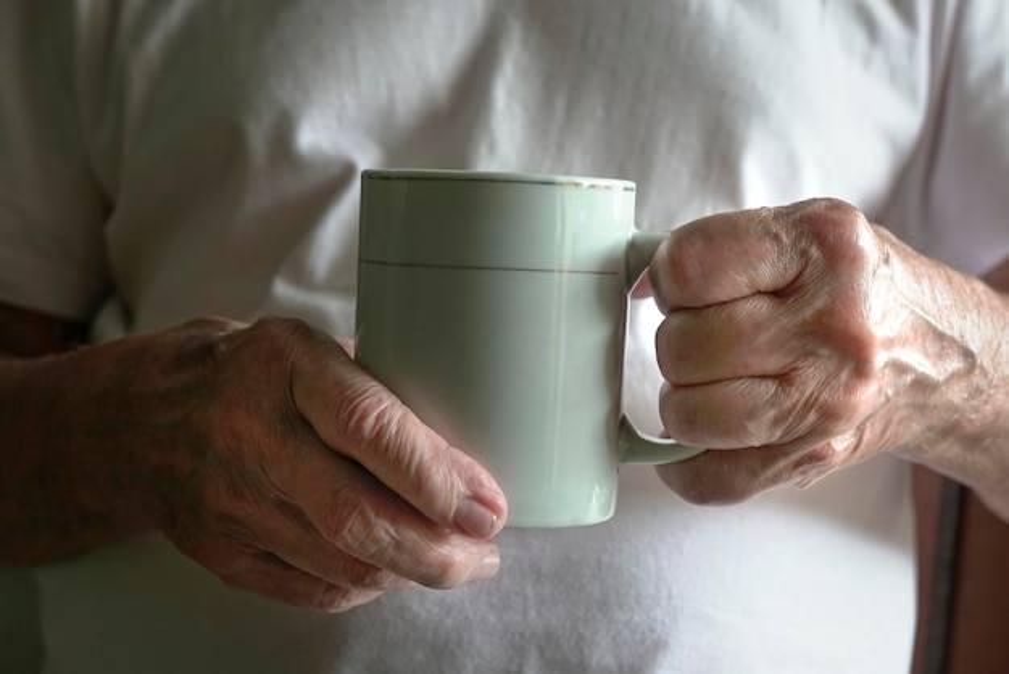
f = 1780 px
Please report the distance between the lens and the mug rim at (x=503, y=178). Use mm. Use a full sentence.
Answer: From the lens, the mug rim at (x=503, y=178) is about 502 mm away.
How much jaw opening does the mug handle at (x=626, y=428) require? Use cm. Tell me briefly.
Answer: Measured across, the mug handle at (x=626, y=428) comes to 2.7 cm.
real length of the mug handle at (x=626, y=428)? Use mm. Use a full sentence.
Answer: At its longest, the mug handle at (x=626, y=428) measures roughly 72 mm.
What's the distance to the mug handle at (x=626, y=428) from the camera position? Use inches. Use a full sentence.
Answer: In camera coordinates, the mug handle at (x=626, y=428) has a depth of 21.6 in.
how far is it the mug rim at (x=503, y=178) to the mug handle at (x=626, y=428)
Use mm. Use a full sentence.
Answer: Taking depth into account, the mug rim at (x=503, y=178) and the mug handle at (x=626, y=428) are 94 mm apart.
